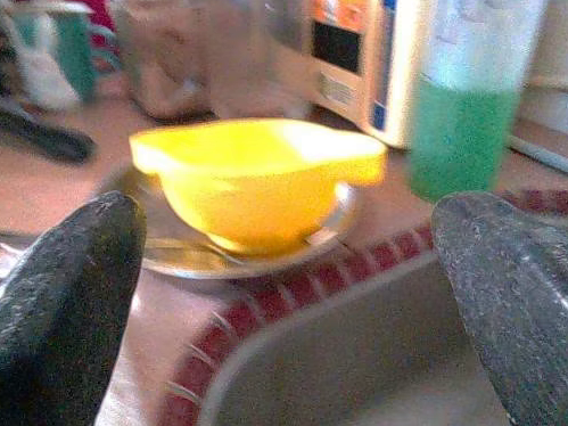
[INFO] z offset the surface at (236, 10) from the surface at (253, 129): 3 inches
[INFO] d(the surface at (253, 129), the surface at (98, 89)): 11 inches
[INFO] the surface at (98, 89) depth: 19 inches
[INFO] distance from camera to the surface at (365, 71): 14 inches
